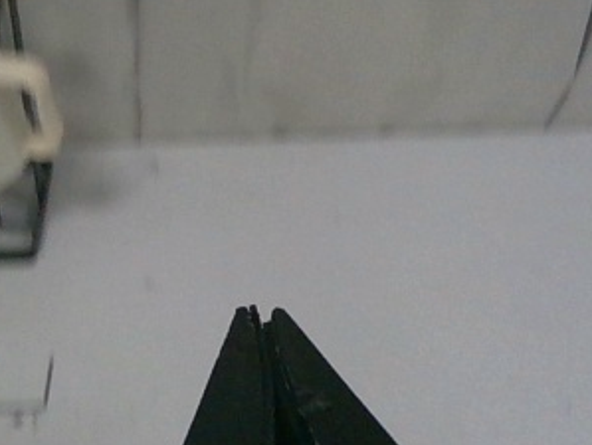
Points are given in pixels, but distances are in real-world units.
<question>How far is point <297, 426> from point <222, 178>?</question>
<answer>roughly 51 cm</answer>
<question>Tell me how far it is between point <238, 117> and point <505, 222>.</question>
<answer>roughly 21 cm</answer>
<question>Which is farther out, point <297, 426> or point <222, 178>?</question>
<answer>Point <222, 178> is further.</answer>
<question>Need the closer of point <131, 362> and point <474, 279> to the camera.</question>
<answer>I'd say point <131, 362>.</answer>
<question>Check whether the distance from the camera to point <238, 117> is below 100 cm.</question>
<answer>yes</answer>
<question>How far is point <345, 208> from where the picture was taken?</question>
<answer>About 56 cm from the camera.</answer>
